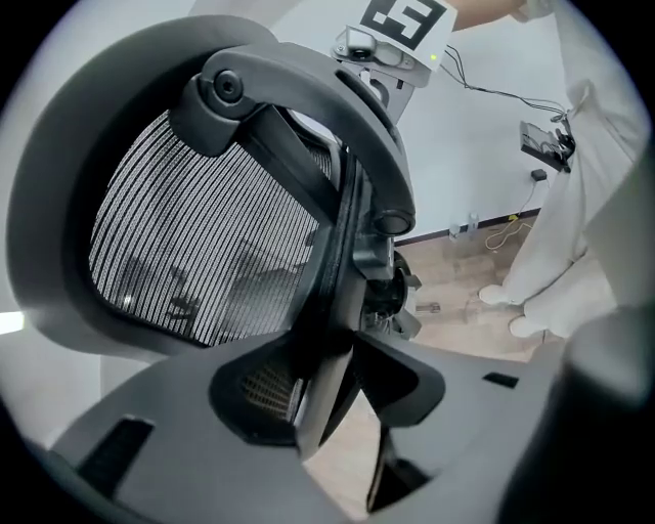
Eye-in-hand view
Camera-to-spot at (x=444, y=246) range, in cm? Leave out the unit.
87.3
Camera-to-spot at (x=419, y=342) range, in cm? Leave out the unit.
75.2
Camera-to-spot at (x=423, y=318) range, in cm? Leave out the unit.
79.4
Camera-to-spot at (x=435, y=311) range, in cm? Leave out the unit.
76.7
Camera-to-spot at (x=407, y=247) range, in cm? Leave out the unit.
103.8
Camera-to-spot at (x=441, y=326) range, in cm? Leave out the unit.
71.1
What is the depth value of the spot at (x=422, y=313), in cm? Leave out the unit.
81.0
